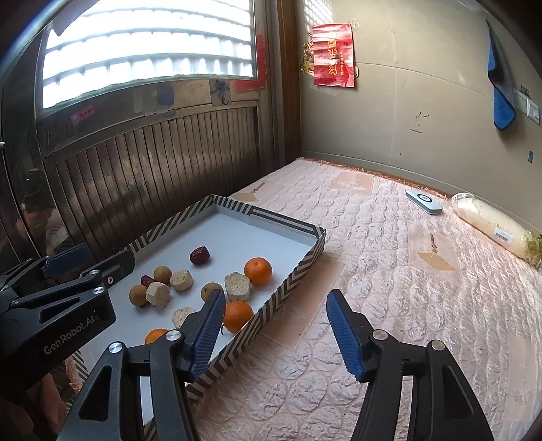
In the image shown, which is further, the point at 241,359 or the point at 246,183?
the point at 246,183

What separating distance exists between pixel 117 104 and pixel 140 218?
0.246m

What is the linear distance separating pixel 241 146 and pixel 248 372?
60.3cm

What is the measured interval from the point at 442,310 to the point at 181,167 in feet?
1.834

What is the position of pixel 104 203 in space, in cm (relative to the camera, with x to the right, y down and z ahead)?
(-31.7, -7.2, 29.7)

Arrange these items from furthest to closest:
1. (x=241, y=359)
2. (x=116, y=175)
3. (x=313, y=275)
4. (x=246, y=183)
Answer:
(x=246, y=183)
(x=116, y=175)
(x=313, y=275)
(x=241, y=359)

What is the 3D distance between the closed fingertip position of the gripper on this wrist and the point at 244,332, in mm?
59

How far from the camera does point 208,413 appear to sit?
4.95 inches

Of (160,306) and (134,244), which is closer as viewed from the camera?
(160,306)

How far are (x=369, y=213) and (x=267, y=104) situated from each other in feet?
1.736

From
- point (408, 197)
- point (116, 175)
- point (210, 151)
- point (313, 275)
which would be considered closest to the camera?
point (313, 275)

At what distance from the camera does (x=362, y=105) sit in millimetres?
592

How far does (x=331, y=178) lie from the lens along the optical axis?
1.664ft

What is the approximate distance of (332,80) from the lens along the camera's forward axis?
58.0 centimetres

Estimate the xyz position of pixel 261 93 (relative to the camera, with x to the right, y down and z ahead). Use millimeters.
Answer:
(-36, -489, 569)

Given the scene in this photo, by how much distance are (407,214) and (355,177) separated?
7.67 inches

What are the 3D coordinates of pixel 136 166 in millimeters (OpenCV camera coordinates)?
(-273, -151, 337)

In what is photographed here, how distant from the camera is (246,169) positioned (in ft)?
2.135

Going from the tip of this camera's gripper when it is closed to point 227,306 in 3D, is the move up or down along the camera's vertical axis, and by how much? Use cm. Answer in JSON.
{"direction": "down", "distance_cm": 2.5}

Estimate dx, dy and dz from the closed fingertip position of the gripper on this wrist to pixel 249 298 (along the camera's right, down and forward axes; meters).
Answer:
(-0.026, 0.027, 0.096)

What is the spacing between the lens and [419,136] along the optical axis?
0.536 m

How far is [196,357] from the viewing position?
66mm

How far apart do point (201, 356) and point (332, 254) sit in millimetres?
239

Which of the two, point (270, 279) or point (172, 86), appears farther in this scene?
point (172, 86)

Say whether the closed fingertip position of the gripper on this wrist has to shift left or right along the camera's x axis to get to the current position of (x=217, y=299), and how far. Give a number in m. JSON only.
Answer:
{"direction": "left", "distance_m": 0.030}

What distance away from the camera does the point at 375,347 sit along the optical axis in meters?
0.066

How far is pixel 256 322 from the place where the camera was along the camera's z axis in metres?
0.176
